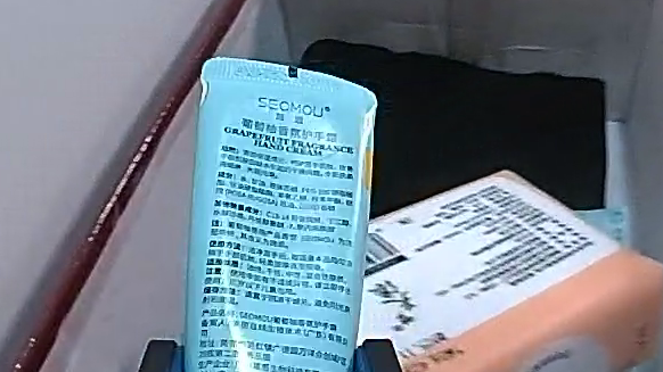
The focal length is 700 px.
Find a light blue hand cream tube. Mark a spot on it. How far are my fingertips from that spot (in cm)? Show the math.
Where the fingertips would meet: pixel (267, 362), depth: about 13.1 cm
Light blue hand cream tube: pixel (280, 134), depth: about 13.5 cm
Ahead = object depth - fingertip depth = 13.5 - 13.1 = 0.4 cm
Right of the fingertips: about 0.3 cm
Down from the fingertips: about -4.3 cm
Straight-line distance = sqrt(ahead^2 + right^2 + down^2) = sqrt(0.4^2 + 0.3^2 + (-4.3)^2) = 4.3 cm
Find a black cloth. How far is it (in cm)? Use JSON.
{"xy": [457, 124], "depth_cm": 31.2}
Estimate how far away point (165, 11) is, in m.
0.240
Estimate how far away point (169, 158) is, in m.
0.237
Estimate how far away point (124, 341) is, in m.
0.219
